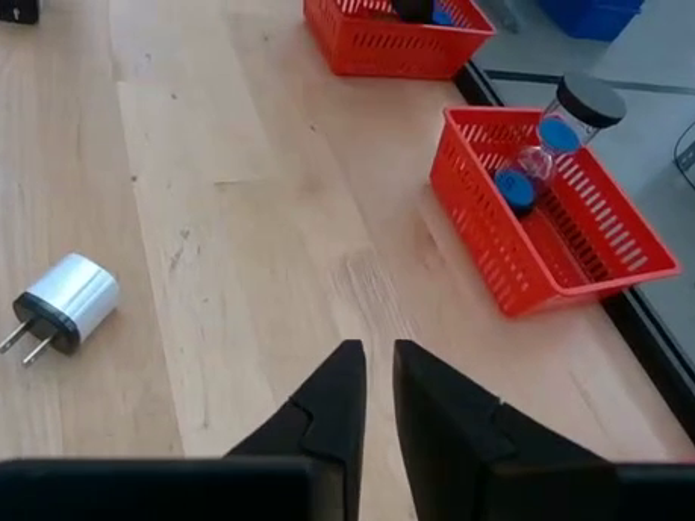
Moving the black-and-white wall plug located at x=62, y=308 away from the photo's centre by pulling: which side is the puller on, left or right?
Left
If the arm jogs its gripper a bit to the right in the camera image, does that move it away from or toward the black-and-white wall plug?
Away from
